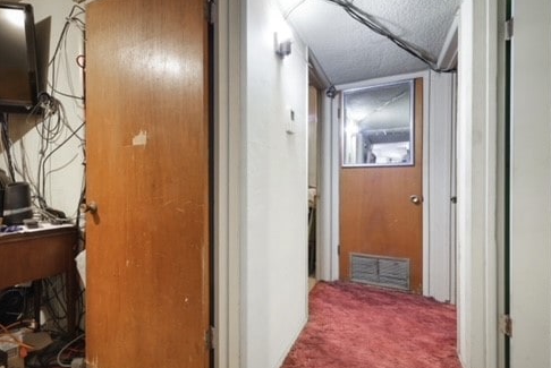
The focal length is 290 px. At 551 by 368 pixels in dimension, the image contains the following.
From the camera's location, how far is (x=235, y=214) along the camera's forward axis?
1258 mm

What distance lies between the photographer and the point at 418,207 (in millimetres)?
2927

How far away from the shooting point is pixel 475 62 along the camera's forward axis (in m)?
1.61

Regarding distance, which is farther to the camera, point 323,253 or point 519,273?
point 323,253

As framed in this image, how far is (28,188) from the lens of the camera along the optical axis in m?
1.69

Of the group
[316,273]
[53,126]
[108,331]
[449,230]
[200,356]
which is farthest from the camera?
[316,273]

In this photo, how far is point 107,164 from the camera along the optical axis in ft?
4.85

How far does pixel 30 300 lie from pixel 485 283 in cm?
290

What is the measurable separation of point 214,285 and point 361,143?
241 centimetres

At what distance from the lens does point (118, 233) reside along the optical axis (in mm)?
1449

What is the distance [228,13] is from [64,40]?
4.52ft

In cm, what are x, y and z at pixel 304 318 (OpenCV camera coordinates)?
(20, 101, 222)

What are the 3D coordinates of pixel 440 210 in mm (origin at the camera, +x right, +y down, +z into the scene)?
(1489, 238, 2821)

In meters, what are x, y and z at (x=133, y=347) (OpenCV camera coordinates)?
(-0.71, 0.81, 1.41)

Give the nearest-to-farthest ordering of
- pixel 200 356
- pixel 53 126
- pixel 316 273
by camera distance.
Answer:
pixel 200 356
pixel 53 126
pixel 316 273

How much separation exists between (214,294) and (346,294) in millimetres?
1917

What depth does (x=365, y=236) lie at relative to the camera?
3129 mm

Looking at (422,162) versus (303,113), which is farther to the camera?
(422,162)

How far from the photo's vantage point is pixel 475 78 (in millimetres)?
1621

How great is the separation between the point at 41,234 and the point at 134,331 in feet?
2.57

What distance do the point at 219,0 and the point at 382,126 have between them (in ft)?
7.56

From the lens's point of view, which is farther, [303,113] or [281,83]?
[303,113]

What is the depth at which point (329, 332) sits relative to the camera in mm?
2155
